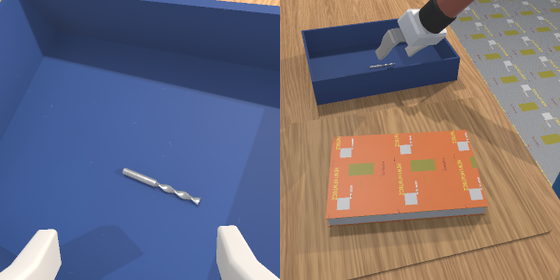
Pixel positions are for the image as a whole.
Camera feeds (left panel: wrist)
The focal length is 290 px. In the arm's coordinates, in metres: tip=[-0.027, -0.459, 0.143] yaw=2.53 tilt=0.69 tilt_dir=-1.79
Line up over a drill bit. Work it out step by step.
Drill bit: at (157, 184)
Going straight down, the gripper lands at: (167, 245)
Offset right in the image ≈ -0.004 m
Offset up in the image ≈ 0.035 m
Image right, in the arm's axes = (cos(yaw), sin(yaw)) = (cos(2.53), sin(2.53)) = (-0.819, 0.574)
Image up, in the arm's axes = (-sin(yaw), cos(yaw)) = (-0.574, -0.819)
Move = offset right × image right + offset up × image up = -0.004 × (-0.819, 0.574) + 0.035 × (-0.574, -0.819) = (-0.017, -0.031) m
Target = tip + move = (-0.027, -0.459) + (-0.017, -0.031) = (-0.044, -0.490) m
Length of the move = √((-0.017)² + (-0.031)²) = 0.035 m
Lined up before the move (within 0.02 m)? 0.035 ≥ 0.02, so no
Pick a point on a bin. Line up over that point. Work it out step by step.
Bin: at (183, 122)
Going straight down, the gripper lands at: (167, 245)
Offset right in the image ≈ 0.014 m
Offset up in the image ≈ 0.076 m
Image right, in the arm's axes = (cos(yaw), sin(yaw)) = (cos(2.53), sin(2.53)) = (-0.819, 0.574)
Image up, in the arm's axes = (-sin(yaw), cos(yaw)) = (-0.574, -0.819)
Move = offset right × image right + offset up × image up = 0.014 × (-0.819, 0.574) + 0.076 × (-0.574, -0.819) = (-0.055, -0.054) m
Target = tip + move = (-0.027, -0.459) + (-0.055, -0.054) = (-0.082, -0.513) m
Length of the move = √((-0.055)² + (-0.054)²) = 0.077 m
Lined up before the move (within 0.02 m)? 0.077 ≥ 0.02, so no
